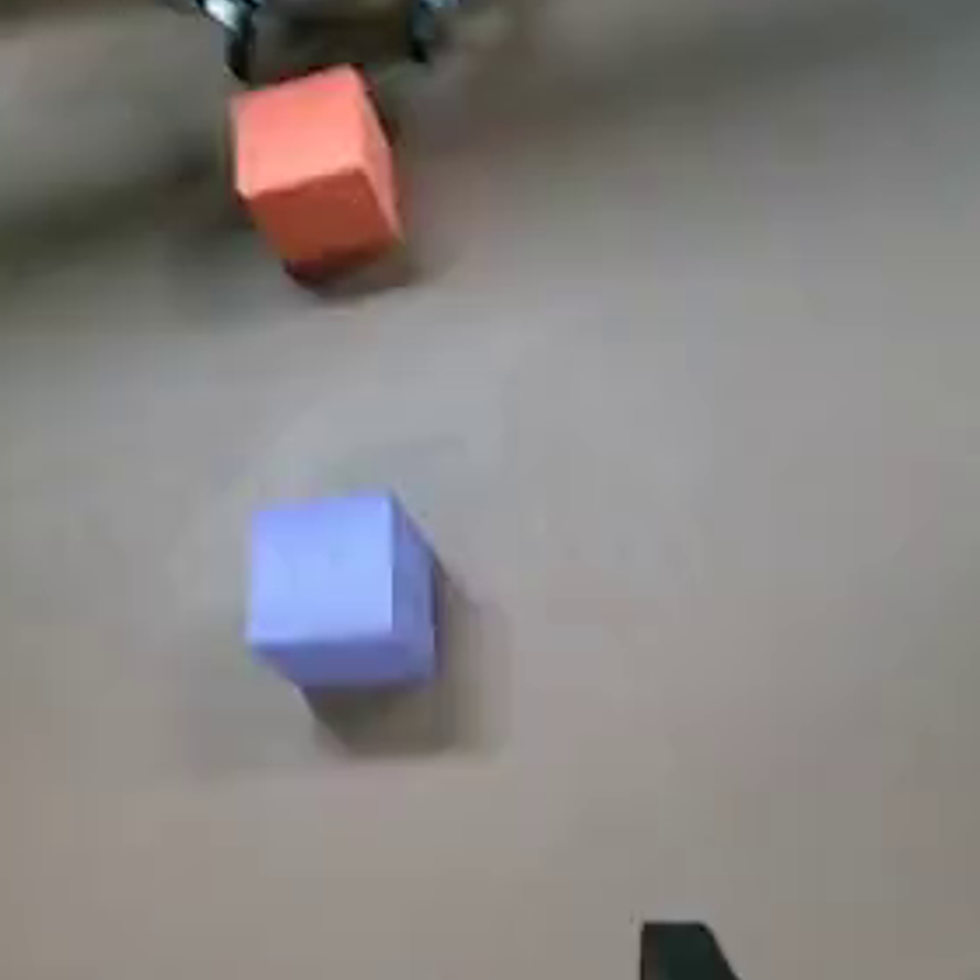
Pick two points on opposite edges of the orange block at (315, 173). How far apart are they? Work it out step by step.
Physical size ≈ 8.7 cm
Endpoints: (291, 83), (339, 263)
Apparent size = √((339 − 291)² + (263 − 83)²) = 186 px
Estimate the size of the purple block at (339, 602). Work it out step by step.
Physical size ≈ 7.8 cm
Endpoints: (335, 499), (343, 688)
Apparent size = √((343 − 335)² + (688 − 499)²) = 189 px
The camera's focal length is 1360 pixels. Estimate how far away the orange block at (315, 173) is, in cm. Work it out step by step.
Depth = focal length × physical size ÷ apparent size = 1360 × 8.7 ÷ 186 = 63.6 cm
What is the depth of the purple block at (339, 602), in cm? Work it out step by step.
Depth = focal length × physical size ÷ apparent size = 1360 × 7.8 ÷ 189 = 56.1 cm
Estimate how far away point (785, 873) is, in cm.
48.2
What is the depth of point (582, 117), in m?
0.658
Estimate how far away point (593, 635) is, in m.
0.544
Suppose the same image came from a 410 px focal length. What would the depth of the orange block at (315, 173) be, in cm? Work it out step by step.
Depth = focal length × physical size ÷ apparent size = 410 × 8.7 ÷ 186 = 19.2 cm
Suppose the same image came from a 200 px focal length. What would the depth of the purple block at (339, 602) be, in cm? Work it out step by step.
Depth = focal length × physical size ÷ apparent size = 200 × 7.8 ÷ 189 = 8.3 cm
